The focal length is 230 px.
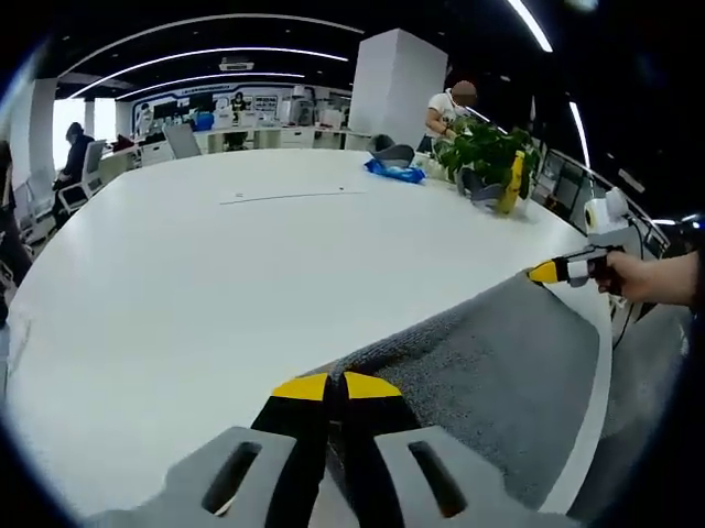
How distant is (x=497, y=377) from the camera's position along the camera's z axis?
0.13 metres

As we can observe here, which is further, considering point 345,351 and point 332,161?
point 332,161

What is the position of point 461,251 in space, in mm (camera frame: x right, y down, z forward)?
(172, -23, 312)

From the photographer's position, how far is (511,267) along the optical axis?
0.985ft

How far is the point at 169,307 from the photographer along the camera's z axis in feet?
0.52

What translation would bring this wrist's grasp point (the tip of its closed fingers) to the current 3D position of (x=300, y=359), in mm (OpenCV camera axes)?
(-27, 12, 23)

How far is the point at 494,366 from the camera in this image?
0.14 metres

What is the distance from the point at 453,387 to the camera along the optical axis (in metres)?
0.13

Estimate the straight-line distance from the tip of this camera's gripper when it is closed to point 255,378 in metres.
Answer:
0.06

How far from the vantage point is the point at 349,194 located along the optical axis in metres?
0.44

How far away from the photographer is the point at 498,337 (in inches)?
6.43

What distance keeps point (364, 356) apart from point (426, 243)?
0.753 feet

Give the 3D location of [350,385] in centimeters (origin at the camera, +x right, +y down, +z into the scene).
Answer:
(0.3, 5.1, 9.1)

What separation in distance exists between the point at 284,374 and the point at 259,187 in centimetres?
38.5

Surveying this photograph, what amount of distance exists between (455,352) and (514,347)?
70 mm

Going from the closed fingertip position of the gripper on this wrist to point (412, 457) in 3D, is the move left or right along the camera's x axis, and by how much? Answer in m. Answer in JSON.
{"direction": "right", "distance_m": 0.022}

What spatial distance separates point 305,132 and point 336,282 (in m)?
2.64

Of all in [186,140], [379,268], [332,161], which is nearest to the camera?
[379,268]

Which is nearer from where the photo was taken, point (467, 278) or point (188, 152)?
point (467, 278)

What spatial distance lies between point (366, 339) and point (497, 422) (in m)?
0.12

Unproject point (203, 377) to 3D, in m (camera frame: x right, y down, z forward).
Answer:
(-0.092, 0.073, 0.120)

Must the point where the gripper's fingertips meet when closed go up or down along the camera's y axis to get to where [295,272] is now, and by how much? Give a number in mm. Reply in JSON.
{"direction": "up", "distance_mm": 45}

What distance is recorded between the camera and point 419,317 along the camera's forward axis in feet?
0.63

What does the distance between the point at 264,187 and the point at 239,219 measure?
14.9 cm

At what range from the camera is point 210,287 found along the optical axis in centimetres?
18.8

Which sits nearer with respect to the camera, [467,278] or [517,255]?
[467,278]

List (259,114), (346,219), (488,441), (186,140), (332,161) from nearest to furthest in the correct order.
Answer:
(488,441)
(346,219)
(332,161)
(186,140)
(259,114)
